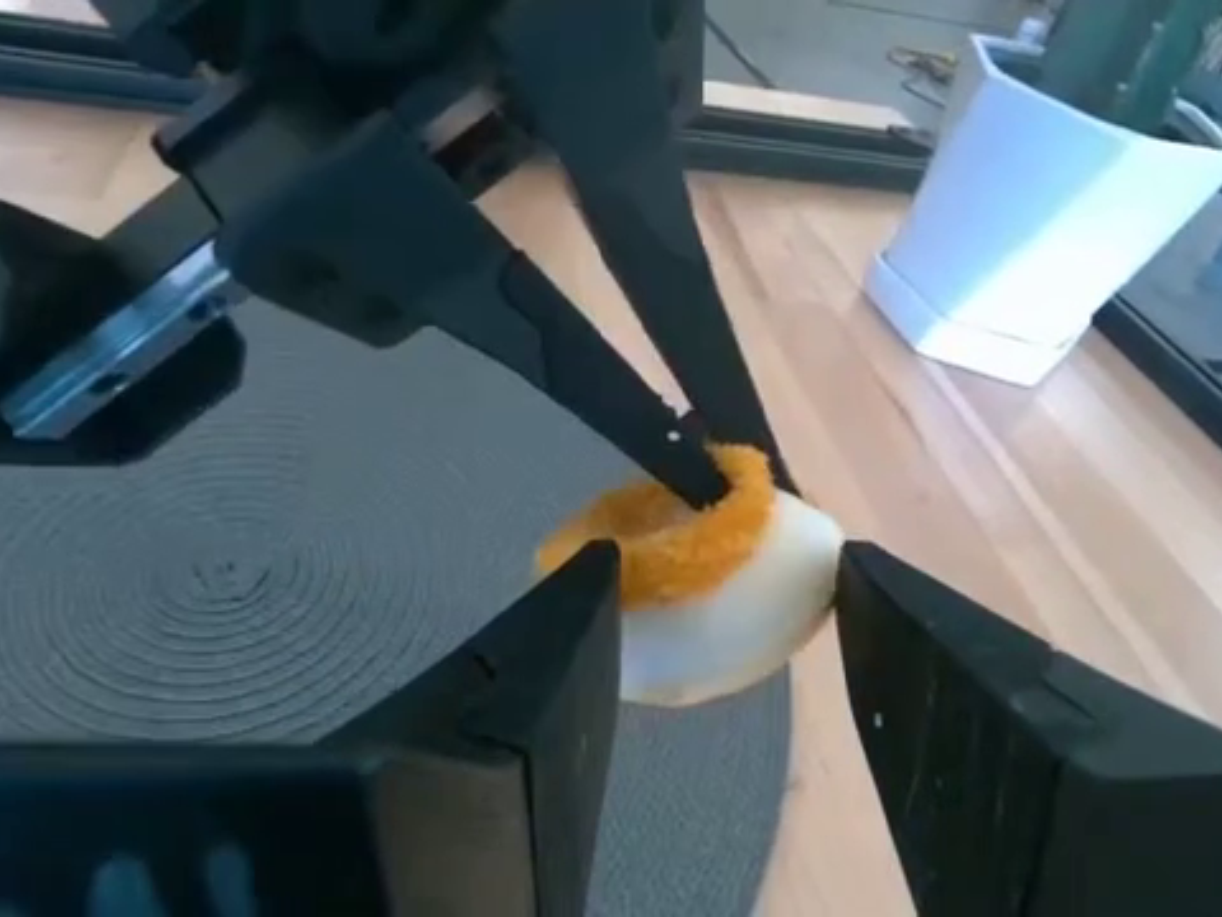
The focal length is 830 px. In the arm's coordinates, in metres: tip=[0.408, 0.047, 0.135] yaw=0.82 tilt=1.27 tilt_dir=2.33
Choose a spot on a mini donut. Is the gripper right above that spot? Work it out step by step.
Mini donut: pixel (691, 592)
Going straight down, the gripper lands at: (721, 599)
Gap right in the image ≈ -0.004 m
Gap up in the image ≈ 0.002 m
Image right, in the arm's axes = (cos(yaw), sin(yaw)) = (cos(0.82), sin(0.82)) = (0.682, 0.731)
Image up, in the arm's axes = (-sin(yaw), cos(yaw)) = (-0.731, 0.682)
Move = gap right × image right + gap up × image up = -0.004 × (0.682, 0.731) + 0.002 × (-0.731, 0.682) = (-0.004, -0.002) m
Target = tip + move = (0.408, 0.047) + (-0.004, -0.002) = (0.404, 0.045) m
Distance to move = √((-0.004)² + (-0.002)²) = 0.004 m
Lined up (within 0.02 m)? 0.004 < 0.02, so yes
